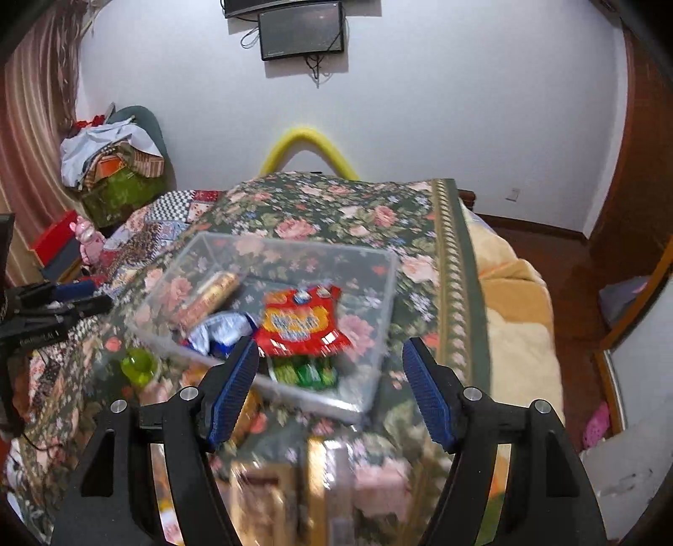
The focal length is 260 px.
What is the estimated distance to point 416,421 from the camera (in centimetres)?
19.9

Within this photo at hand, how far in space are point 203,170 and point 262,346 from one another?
155.4 cm

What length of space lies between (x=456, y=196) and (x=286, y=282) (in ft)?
1.301

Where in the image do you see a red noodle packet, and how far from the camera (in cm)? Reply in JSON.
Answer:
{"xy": [301, 324], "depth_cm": 24.2}

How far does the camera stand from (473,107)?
96.0 cm

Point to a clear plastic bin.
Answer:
(379, 336)

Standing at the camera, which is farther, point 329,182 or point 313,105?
point 313,105

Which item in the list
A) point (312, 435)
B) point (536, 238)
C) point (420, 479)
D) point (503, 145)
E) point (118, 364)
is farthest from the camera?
point (536, 238)

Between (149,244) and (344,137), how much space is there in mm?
1042

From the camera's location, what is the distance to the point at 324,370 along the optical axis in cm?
22.9

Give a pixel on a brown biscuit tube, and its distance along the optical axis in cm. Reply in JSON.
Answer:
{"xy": [215, 294], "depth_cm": 28.8}

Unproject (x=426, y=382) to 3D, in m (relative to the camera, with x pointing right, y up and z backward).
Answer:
(0.033, -0.035, -0.079)

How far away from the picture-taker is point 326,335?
22.1 centimetres

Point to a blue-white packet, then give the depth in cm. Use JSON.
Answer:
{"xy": [223, 332], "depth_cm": 22.0}

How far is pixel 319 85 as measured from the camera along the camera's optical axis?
101.2 centimetres

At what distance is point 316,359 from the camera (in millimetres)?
232

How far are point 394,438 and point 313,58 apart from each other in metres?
1.386

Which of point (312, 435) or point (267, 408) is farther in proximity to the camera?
point (267, 408)

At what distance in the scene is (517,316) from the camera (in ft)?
0.848

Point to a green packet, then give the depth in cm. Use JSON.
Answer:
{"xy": [303, 372], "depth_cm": 22.5}

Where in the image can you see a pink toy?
[88, 240]

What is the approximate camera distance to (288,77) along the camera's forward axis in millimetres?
985

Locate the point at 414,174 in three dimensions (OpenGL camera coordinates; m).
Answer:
(0.471, 0.575, -1.299)
